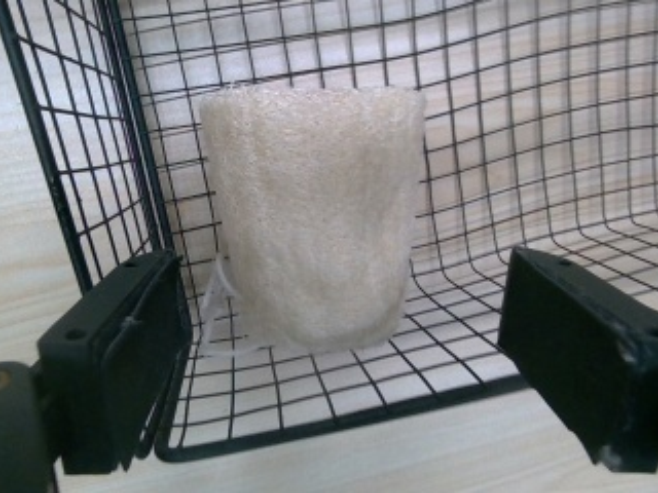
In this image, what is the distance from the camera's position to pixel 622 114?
0.204m

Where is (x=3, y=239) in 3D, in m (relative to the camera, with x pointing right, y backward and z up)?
(-0.124, -0.159, 0.003)

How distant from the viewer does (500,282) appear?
0.207 meters

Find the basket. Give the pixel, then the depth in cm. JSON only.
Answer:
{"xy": [582, 155], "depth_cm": 20.4}

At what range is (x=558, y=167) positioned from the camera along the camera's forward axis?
0.202 meters

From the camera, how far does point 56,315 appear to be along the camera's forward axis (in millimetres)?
169

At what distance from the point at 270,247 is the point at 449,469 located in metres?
0.167

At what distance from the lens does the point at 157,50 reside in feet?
0.514

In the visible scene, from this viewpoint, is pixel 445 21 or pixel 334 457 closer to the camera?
pixel 445 21

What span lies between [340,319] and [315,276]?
1.5 cm

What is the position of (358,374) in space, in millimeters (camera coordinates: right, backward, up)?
(13, -201, -58)

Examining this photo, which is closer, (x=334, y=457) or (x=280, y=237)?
(x=280, y=237)

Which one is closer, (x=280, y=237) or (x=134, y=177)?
(x=280, y=237)

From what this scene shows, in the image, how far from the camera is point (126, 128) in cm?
15.8

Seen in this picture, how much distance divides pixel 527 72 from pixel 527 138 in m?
0.027

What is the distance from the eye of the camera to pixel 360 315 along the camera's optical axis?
127 mm

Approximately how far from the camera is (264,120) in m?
0.112

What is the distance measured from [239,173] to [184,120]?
2.41 inches
